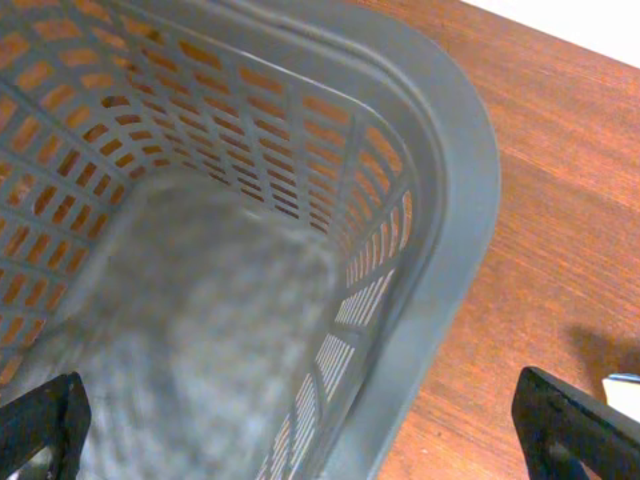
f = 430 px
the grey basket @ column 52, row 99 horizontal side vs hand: left
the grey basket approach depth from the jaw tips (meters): 0.250
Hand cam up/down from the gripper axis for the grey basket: up
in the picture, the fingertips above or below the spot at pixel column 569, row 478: above
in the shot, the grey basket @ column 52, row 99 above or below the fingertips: above
